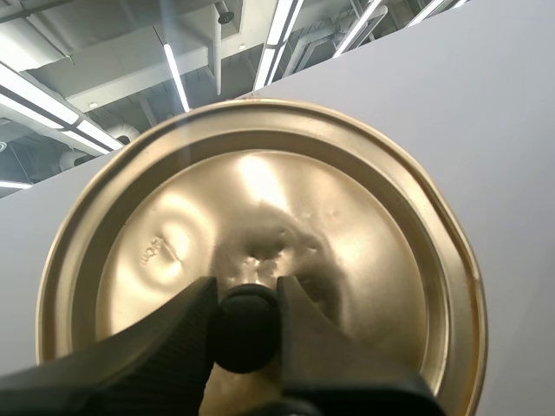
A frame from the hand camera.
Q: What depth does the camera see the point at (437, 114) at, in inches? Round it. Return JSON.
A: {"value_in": 17}
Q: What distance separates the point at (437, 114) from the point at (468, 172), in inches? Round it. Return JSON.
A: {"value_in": 3}
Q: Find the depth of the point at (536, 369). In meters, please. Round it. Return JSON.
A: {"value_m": 0.37}
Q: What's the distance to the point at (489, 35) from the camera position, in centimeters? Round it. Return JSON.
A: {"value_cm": 45}
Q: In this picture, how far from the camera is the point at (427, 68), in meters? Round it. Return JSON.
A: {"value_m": 0.44}
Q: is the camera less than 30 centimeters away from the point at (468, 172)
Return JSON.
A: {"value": false}
